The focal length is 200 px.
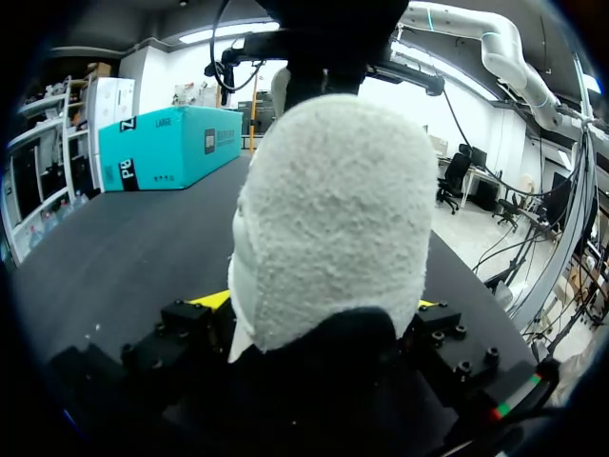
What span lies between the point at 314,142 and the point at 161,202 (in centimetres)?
32.5

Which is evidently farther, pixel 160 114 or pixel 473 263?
pixel 473 263

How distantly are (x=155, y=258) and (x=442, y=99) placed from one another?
4101 millimetres

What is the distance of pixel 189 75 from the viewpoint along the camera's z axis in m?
2.248

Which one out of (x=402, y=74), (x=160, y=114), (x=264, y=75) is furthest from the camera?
(x=264, y=75)

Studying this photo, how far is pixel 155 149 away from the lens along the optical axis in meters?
0.273

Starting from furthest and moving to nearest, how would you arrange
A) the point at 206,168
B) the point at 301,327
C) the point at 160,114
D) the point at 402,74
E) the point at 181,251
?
1. the point at 206,168
2. the point at 160,114
3. the point at 181,251
4. the point at 402,74
5. the point at 301,327

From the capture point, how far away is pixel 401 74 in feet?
0.291

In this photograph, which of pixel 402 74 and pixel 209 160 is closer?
pixel 402 74

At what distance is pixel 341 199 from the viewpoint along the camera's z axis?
0.050m

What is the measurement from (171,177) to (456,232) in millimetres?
2583

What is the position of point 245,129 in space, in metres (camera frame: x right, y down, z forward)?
(-0.863, -1.296, 2.425)

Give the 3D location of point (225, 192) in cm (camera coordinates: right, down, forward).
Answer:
(-14.1, -5.2, 31.4)

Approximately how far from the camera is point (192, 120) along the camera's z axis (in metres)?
0.294

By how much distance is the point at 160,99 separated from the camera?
230.1 centimetres

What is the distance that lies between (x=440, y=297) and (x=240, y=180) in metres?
0.384

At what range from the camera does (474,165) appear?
2.546 m

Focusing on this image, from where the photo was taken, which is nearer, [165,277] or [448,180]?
[165,277]

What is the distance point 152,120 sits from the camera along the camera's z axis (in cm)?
24.5

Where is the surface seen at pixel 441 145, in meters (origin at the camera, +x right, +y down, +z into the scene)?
(2.401, -1.435, 2.870)

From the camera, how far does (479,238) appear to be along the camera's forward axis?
1823 mm

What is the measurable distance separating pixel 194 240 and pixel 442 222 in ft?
8.788

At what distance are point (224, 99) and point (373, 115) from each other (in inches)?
111.04
